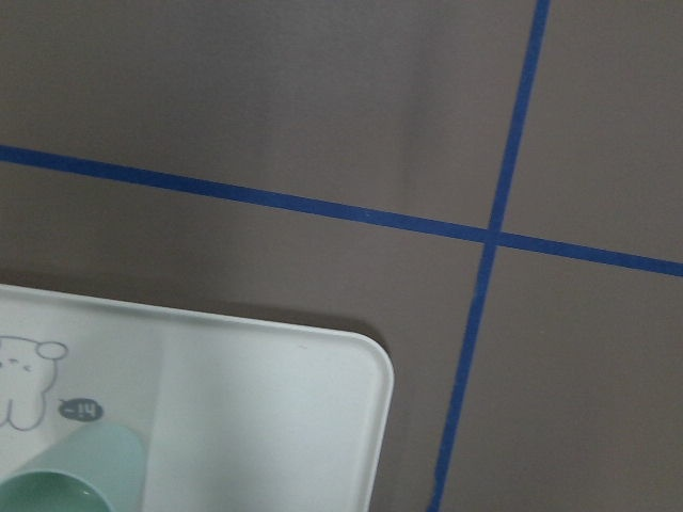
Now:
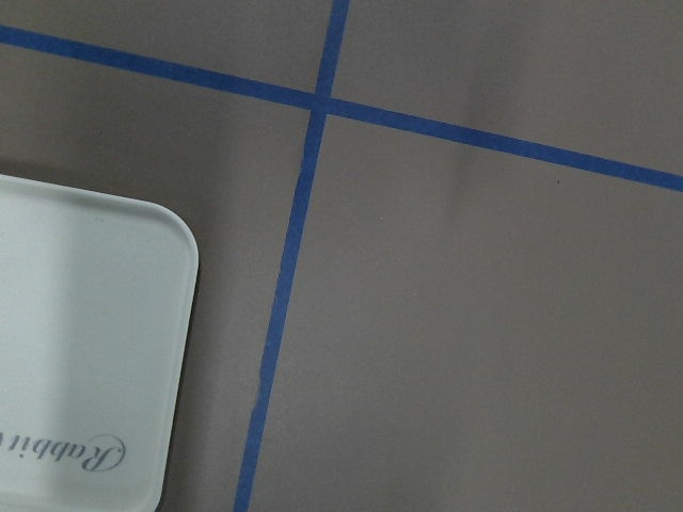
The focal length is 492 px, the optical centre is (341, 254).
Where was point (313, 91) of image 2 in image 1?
[485, 227]
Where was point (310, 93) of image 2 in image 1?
[483, 229]
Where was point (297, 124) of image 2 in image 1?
[471, 255]
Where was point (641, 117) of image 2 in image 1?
out of view
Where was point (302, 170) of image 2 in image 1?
[475, 294]
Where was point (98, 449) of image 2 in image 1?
out of view
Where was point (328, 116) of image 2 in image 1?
[498, 247]
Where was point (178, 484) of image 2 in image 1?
out of view
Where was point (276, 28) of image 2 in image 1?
[456, 176]
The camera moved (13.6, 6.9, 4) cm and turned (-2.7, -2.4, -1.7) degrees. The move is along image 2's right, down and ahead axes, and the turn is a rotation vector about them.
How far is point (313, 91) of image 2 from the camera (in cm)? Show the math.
Match in image 1: (485, 227)
Lens distortion: small
Corrected for the turn = (485, 227) rotated by (2.7, 2.4, 1.7) degrees = (509, 208)
Shift in x = 509 − 313 = 196 px
Pixels from centre = 509 − 341 = 168 px
Depth = (focal length × move right − pixels from centre × move ahead) ÷ shift = (492 × 13.6 − 168 × 4) ÷ 196 = (6691.2 − 672) ÷ 196 = 6019.2 ÷ 196 = 30.7 cm
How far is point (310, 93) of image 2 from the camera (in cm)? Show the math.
Match in image 1: (483, 229)
Lens distortion: small
Corrected for the turn = (483, 229) rotated by (2.7, 2.4, 1.7) degrees = (507, 210)
Shift in x = 507 − 310 = 197 px
Pixels from centre = 507 − 341 = 166 px
Depth = (focal length × move right − pixels from centre × move ahead) ÷ shift = (492 × 13.6 − 166 × 4) ÷ 197 = (6691.2 − 664) ÷ 197 = 6027.2 ÷ 197 = 30.6 cm
